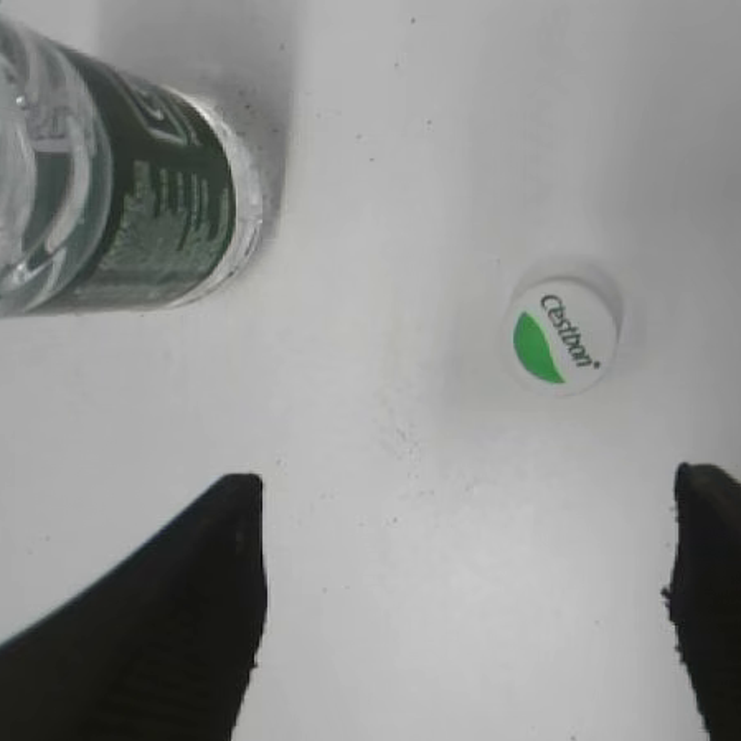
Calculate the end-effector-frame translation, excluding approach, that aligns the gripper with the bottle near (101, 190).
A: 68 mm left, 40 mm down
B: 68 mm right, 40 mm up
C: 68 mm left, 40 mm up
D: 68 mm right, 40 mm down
C

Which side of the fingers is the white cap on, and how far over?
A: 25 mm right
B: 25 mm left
A

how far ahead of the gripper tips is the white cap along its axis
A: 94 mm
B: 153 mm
A

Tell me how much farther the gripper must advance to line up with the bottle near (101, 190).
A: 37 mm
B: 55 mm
B

